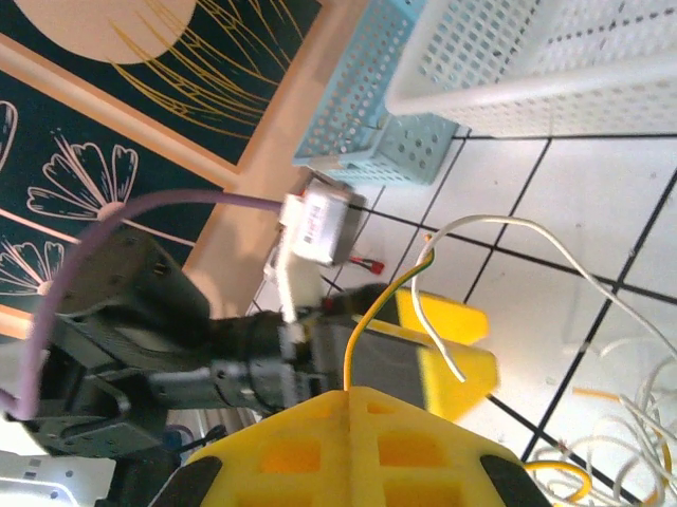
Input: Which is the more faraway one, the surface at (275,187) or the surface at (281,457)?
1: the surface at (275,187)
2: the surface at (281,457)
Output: 1: the surface at (275,187)
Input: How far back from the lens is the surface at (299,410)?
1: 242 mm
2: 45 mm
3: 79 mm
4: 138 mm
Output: 3: 79 mm
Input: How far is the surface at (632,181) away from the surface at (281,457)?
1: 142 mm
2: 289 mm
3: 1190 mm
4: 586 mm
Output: 2: 289 mm
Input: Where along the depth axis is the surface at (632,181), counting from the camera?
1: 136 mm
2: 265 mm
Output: 2: 265 mm
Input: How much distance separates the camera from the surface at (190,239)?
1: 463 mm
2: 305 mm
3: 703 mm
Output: 3: 703 mm
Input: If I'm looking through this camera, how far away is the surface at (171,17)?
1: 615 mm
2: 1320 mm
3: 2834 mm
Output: 1: 615 mm
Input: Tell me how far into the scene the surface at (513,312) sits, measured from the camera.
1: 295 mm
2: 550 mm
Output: 1: 295 mm
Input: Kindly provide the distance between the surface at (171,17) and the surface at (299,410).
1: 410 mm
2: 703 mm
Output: 2: 703 mm
